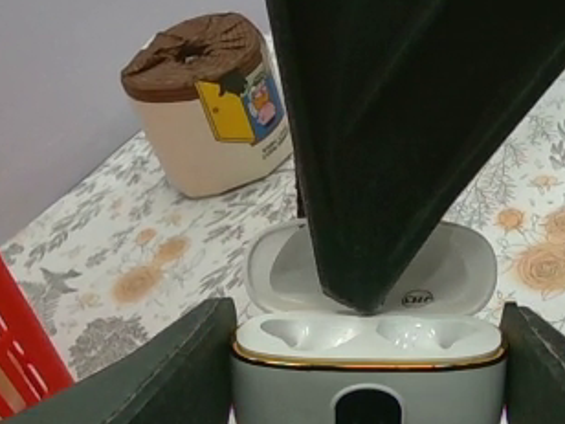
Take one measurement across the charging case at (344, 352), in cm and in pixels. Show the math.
Actual span ≈ 5.0 cm
Edge pixels: (233, 351), (505, 354)
Span in pixels = √((505 - 233)² + (354 - 351)²) = 272 px
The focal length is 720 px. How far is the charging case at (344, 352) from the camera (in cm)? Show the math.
Distance = focal length · actual span / span in pixels = 720 · 5.0 / 272 = 13.2 cm
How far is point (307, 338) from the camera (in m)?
0.134
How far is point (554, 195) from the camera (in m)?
0.517
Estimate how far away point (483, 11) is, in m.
0.123
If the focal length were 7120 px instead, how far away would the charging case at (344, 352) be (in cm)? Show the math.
Distance = focal length · actual span / span in pixels = 7120 · 5.0 / 272 = 130.9 cm
